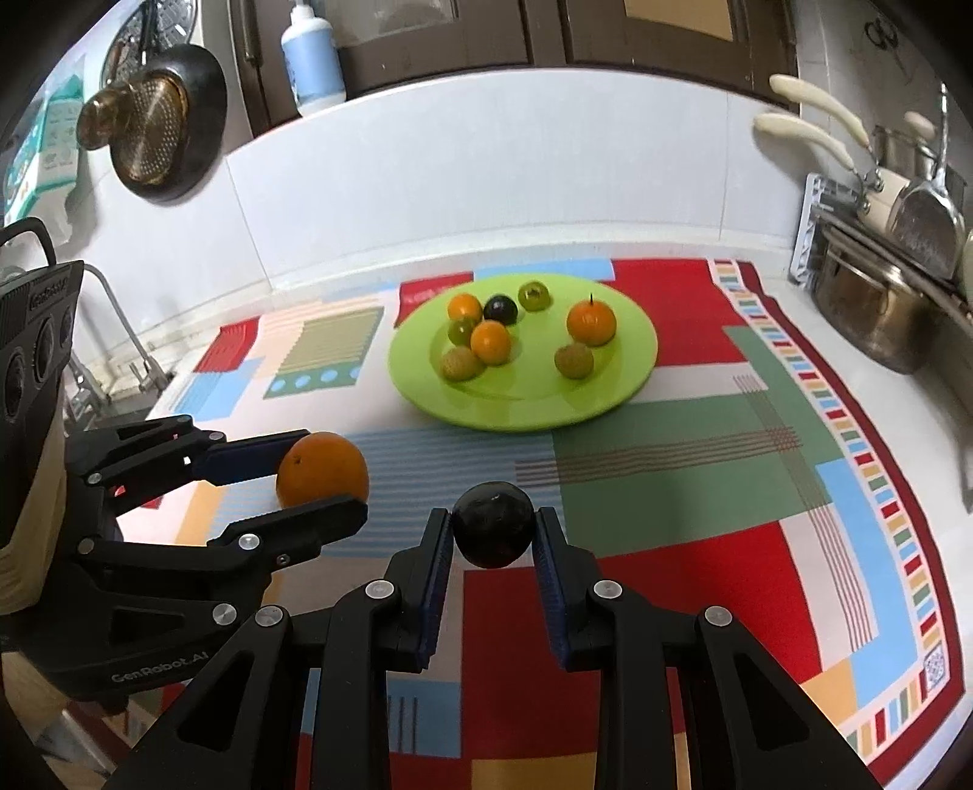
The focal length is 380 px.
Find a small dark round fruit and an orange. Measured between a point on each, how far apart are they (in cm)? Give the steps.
Small dark round fruit: pixel (491, 519), depth ≈ 10.9 cm
Orange: pixel (322, 467), depth ≈ 12.8 cm
Difference in the image plane ≈ 6.4 cm
Depth difference = 12.8 − 10.9 = 1.9 cm
Distance = √(difference in the image plane² + depth difference²) = √(6.4² + 1.9²) = 6.7 cm
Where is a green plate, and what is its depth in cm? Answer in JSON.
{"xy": [525, 393], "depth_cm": 26.9}
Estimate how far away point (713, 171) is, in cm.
31.2
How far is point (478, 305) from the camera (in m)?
0.328
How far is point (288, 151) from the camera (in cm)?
29.6
